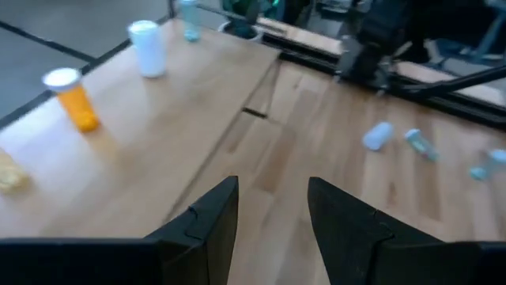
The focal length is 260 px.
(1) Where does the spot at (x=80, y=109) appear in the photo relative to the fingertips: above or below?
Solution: In the photo, the spot at (x=80, y=109) is above the fingertips.
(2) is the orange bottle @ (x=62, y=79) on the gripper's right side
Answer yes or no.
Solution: no
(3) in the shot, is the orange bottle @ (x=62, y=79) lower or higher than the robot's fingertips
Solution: The orange bottle @ (x=62, y=79) is higher in the shot.
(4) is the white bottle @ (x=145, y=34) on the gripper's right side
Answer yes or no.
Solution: no
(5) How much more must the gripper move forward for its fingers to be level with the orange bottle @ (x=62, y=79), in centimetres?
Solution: About 12.9 centimetres along the axis.
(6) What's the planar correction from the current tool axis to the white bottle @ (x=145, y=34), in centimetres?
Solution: You'd move 13.6 centimetres left and 7.4 centimetres up.
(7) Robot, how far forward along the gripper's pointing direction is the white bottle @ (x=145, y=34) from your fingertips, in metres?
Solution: 0.218 metres or so.
